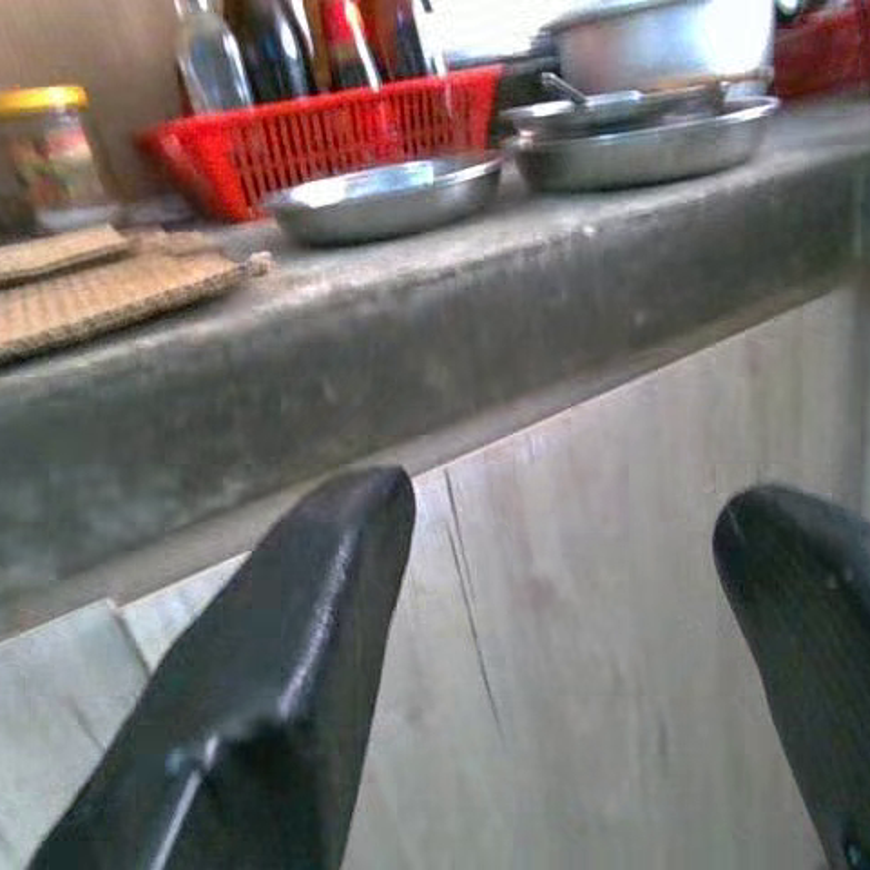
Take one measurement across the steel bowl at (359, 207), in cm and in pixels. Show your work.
Real size ≈ 12.8 cm
Edge pixels: (279, 223), (496, 180)
Size in the image = sqrt((496 - 279)^2 + (223 - 180)^2) = 221 px
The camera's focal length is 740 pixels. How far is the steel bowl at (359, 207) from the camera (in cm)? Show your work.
Depth = focal length * real size / size in the image = 740 * 12.8 / 221 = 42.9 cm
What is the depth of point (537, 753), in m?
0.46
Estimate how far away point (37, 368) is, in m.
0.27
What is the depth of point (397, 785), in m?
0.41
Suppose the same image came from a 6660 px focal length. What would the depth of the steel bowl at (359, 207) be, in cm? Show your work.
Depth = focal length * real size / size in the image = 6660 * 12.8 / 221 = 385.7 cm
